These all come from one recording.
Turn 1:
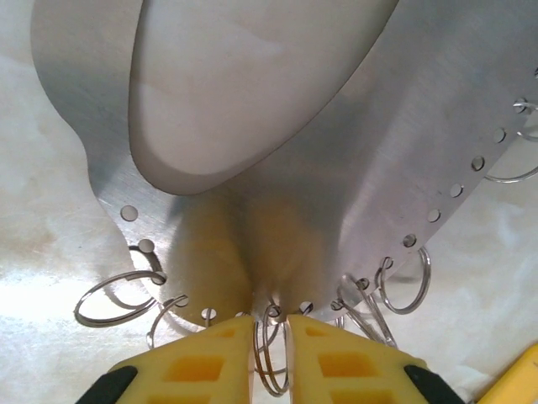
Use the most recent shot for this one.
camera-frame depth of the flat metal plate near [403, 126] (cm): 9
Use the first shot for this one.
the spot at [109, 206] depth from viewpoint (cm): 9
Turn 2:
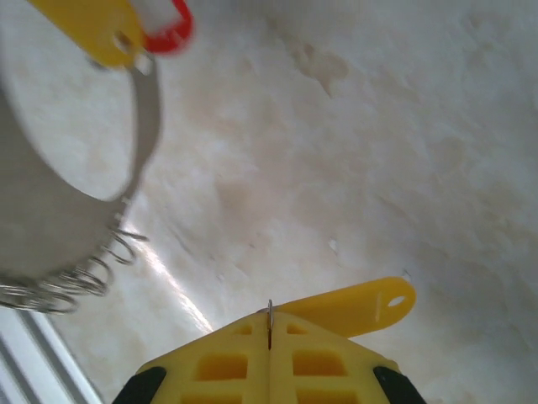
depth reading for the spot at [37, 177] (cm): 26
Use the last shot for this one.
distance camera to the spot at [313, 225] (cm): 23
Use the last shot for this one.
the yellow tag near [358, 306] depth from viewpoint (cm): 9
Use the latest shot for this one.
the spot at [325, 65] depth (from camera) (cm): 24
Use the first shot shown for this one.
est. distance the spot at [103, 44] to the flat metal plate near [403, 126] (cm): 8
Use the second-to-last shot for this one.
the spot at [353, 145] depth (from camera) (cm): 9
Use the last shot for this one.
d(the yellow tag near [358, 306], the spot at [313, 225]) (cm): 13
